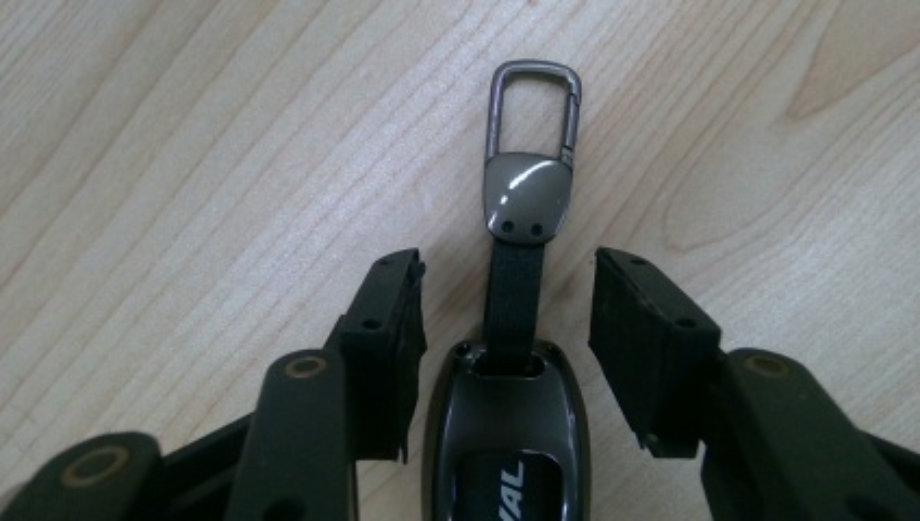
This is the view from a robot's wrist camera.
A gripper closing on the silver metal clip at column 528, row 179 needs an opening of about 0.020 metres.
